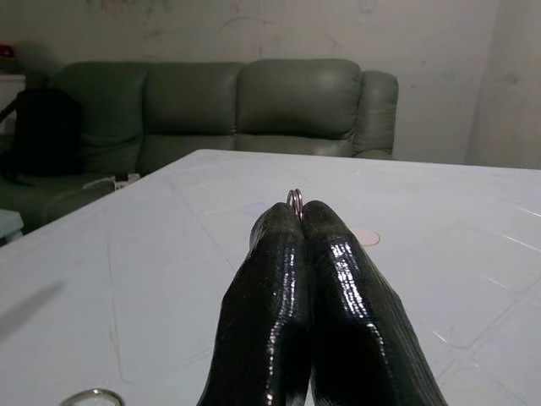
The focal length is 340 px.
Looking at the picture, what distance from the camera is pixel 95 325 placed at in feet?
0.863

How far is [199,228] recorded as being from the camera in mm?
422

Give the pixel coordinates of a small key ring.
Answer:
[294,197]

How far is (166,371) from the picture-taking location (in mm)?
224

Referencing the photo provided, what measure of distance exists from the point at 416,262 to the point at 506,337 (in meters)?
0.110

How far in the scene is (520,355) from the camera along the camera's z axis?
0.792 feet

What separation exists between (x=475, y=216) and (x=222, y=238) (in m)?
0.344

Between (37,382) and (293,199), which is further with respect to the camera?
(37,382)

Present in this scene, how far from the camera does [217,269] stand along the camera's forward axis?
1.112 feet

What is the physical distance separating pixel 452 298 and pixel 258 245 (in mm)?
293

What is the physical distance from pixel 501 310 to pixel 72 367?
0.328 meters

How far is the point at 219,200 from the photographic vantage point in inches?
20.34

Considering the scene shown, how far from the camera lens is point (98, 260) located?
1.153ft

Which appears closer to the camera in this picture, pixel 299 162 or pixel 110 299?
pixel 110 299

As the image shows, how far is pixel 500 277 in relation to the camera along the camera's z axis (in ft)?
1.095

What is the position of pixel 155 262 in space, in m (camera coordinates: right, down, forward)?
(-0.118, 0.065, 0.349)

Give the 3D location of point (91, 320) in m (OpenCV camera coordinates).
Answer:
(-0.140, 0.095, 0.268)

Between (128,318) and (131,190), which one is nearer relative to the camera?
(128,318)
